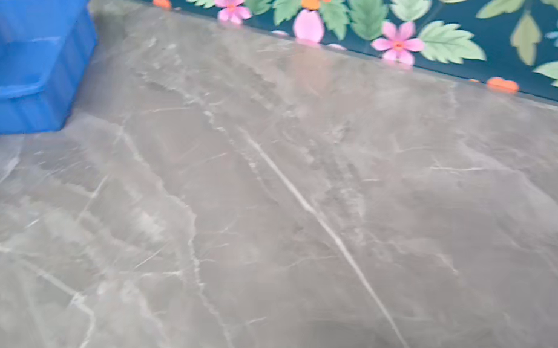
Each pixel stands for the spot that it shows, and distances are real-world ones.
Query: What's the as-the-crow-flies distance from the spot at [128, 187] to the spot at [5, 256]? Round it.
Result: As the crow flies, the spot at [128, 187] to the spot at [5, 256] is 0.11 meters.
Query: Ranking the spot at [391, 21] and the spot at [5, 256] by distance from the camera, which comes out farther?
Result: Checking the spot at [391, 21] against the spot at [5, 256], the farther from the camera turns out to be the spot at [391, 21].
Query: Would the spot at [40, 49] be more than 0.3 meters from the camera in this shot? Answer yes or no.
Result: yes
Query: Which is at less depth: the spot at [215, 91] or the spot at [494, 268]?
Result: Of the spot at [215, 91] and the spot at [494, 268], nearest the camera position is the spot at [494, 268].
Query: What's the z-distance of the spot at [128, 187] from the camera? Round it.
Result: The depth of the spot at [128, 187] is 0.37 meters.
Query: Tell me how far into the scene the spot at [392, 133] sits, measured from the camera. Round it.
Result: The distance between the lens and the spot at [392, 133] is 0.42 meters.
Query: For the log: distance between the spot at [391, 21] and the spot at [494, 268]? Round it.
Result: A straight line from the spot at [391, 21] to the spot at [494, 268] would be 0.31 meters long.
